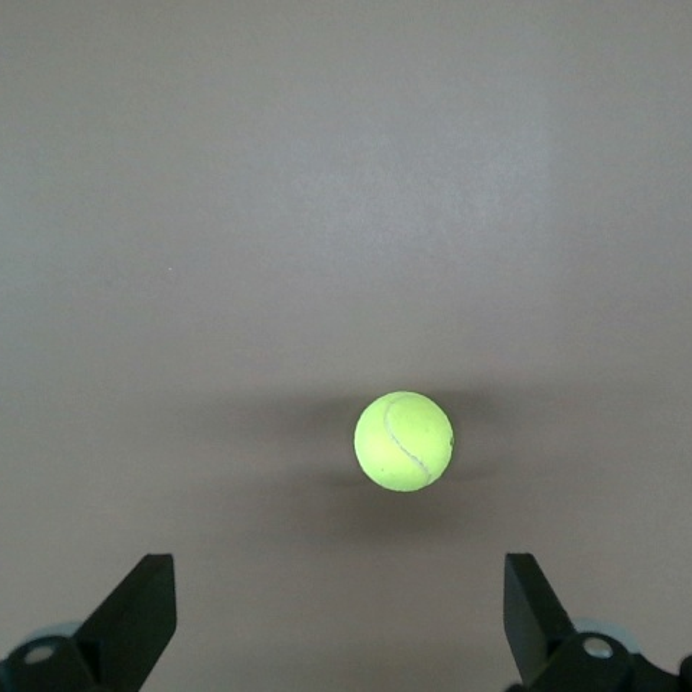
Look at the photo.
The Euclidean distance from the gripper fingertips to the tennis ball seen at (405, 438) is 18.6 cm.
